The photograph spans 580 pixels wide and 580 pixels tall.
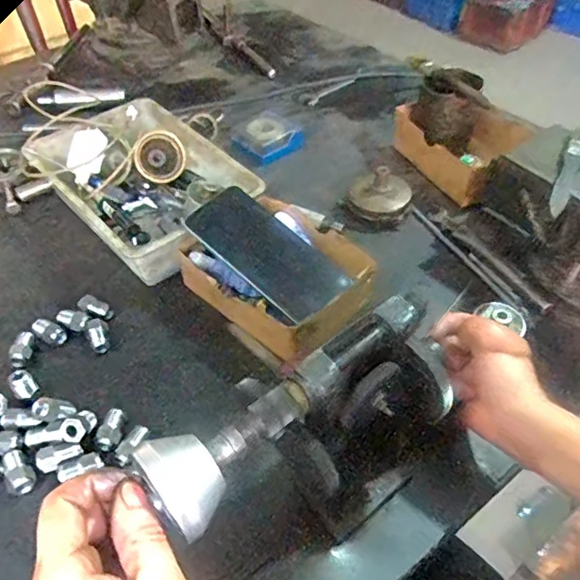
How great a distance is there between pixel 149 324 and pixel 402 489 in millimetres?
280

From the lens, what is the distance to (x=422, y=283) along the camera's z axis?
1.996 feet

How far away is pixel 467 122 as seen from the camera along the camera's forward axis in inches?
27.06

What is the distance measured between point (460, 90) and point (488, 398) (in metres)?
0.414

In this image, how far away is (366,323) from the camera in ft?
1.131

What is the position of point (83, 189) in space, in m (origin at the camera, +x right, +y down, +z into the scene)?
(-0.243, -0.119, 0.656)

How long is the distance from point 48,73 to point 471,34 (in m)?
2.209

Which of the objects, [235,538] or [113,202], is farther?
[113,202]

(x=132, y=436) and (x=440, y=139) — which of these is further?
(x=440, y=139)

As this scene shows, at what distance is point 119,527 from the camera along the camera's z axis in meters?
0.246

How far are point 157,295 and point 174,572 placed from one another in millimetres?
361

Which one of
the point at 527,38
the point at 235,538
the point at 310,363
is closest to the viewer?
the point at 310,363

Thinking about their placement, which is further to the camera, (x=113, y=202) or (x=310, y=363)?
(x=113, y=202)

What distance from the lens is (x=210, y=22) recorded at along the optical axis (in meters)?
1.016

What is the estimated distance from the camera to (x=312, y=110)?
830 millimetres

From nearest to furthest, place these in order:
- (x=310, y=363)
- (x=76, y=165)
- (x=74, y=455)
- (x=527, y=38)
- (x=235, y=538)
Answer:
(x=310, y=363)
(x=235, y=538)
(x=74, y=455)
(x=76, y=165)
(x=527, y=38)

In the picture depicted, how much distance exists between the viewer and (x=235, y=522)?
16.02 inches

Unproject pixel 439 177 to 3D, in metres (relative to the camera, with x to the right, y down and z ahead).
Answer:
(0.189, -0.141, 0.703)

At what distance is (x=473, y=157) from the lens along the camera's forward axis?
744mm

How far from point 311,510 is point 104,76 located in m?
0.845

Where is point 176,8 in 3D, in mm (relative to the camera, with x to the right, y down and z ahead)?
(-171, -426, 845)

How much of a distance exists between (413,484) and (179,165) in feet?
1.473

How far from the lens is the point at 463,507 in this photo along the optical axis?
43.8 centimetres
